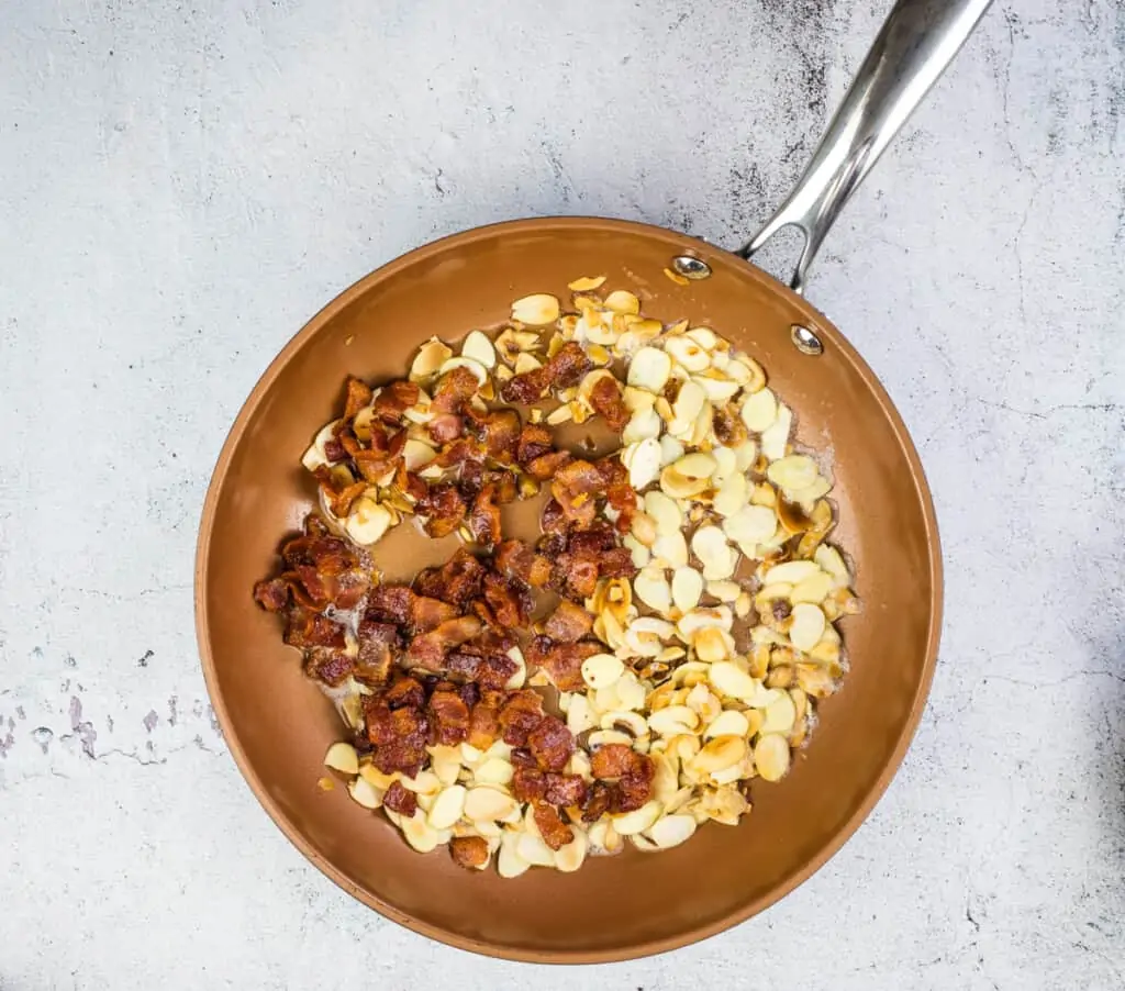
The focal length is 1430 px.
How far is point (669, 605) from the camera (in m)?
0.511
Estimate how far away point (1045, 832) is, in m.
0.520
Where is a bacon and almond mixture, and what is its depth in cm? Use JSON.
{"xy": [605, 566], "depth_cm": 50.2}
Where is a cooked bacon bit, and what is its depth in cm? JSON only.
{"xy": [441, 642], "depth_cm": 49.9}
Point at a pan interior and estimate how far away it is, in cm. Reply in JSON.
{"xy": [310, 720], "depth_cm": 51.9}
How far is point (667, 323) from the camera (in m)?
0.516
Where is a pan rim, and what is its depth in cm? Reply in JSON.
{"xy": [498, 947], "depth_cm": 48.4}
